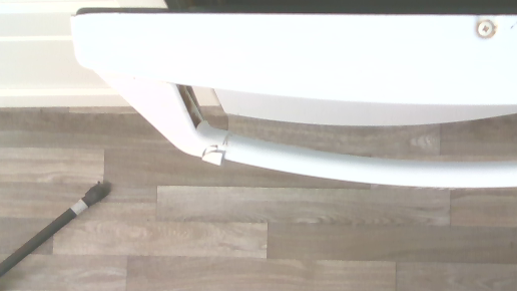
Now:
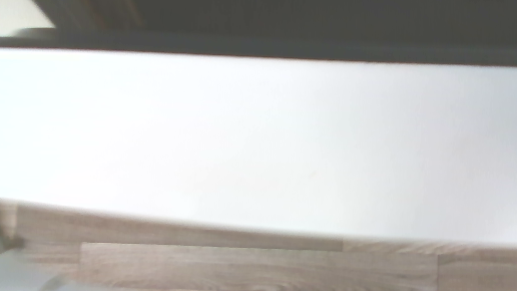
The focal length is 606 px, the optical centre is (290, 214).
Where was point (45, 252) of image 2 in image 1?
[128, 194]
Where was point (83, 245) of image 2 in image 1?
[159, 188]
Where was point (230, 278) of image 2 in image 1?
[278, 213]
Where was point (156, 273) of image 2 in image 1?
[218, 209]
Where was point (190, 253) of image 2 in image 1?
[245, 193]
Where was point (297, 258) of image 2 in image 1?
[332, 195]
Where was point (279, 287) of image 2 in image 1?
[318, 219]
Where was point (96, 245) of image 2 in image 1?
[169, 187]
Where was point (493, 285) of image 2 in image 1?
[498, 214]
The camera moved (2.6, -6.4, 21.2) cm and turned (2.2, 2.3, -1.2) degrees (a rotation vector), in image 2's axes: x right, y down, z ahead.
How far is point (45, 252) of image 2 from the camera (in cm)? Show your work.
Same point in image 1: (128, 194)
Lens distortion: small
Without the rotation = (128, 194) rotated by (-2.2, -2.3, 1.2) degrees = (102, 213)
Parallax in x = 102 − 45 = 57 px
Pixels from centre = 102 − 290 = -188 px
Depth = (focal length × move right − pixels from centre × move ahead) ÷ parallax = (606 × 2.6 − (-188) × 21.2) ÷ 57 = (1575.6 − (-3985.6)) ÷ 57 = 5561.2 ÷ 57 = 97.6 cm
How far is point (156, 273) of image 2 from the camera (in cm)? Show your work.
Same point in image 1: (218, 209)
Lens distortion: small
Without the rotation = (218, 209) rotated by (-2.2, -2.3, 1.2) degrees = (193, 231)
Parallax in y = 231 − 273 = -42 px
Pixels from centre = 231 − 214 = 17 px
Depth = (focal length × move down − pixels from centre × move ahead) ÷ parallax = (606 × (-6.4) − 17 × 21.2) ÷ (-42) = (-3878.4 − 360.4) ÷ (-42) = -4238.8 ÷ (-42) = 100.9 cm
